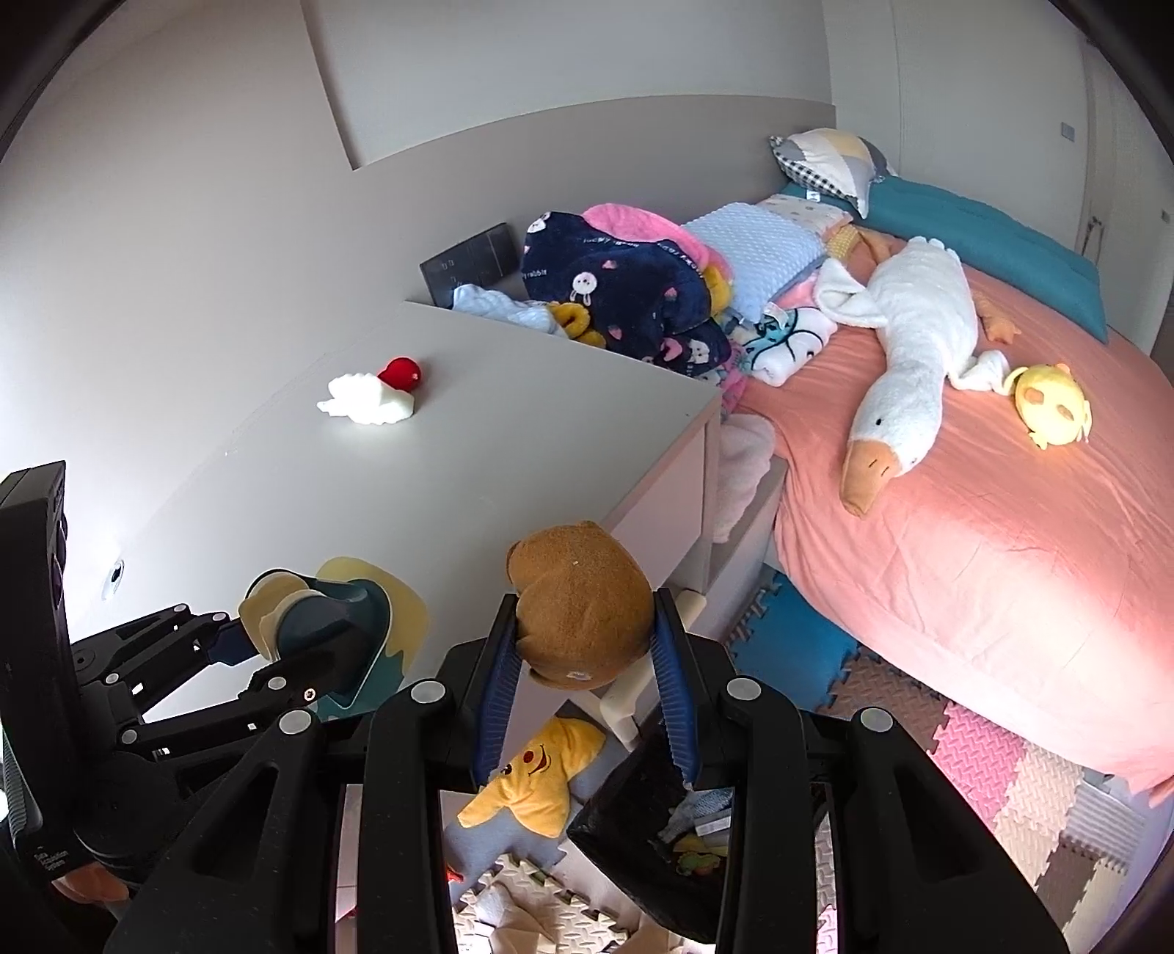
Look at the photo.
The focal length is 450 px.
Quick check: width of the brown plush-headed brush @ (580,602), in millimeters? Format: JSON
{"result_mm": 34}
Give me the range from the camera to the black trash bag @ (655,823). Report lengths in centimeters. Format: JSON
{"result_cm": 66.5}
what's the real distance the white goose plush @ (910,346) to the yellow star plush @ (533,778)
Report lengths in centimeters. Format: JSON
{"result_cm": 104.8}
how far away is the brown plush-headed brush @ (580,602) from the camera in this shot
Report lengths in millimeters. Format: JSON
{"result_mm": 105}
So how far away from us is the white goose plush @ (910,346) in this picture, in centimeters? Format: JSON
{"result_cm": 60.7}
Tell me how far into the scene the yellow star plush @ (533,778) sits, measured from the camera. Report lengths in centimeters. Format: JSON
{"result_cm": 72.7}
